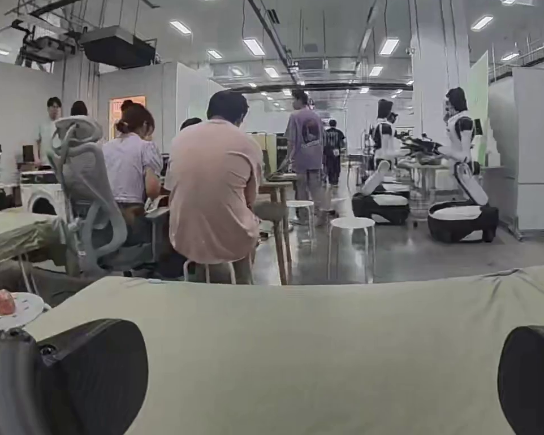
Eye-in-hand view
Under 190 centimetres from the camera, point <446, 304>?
yes
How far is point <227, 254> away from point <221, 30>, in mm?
7505 millimetres
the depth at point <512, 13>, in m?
4.916 metres
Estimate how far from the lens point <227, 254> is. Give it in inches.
58.4 inches
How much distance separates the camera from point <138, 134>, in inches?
71.1 inches
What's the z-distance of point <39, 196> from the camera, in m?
2.256 metres
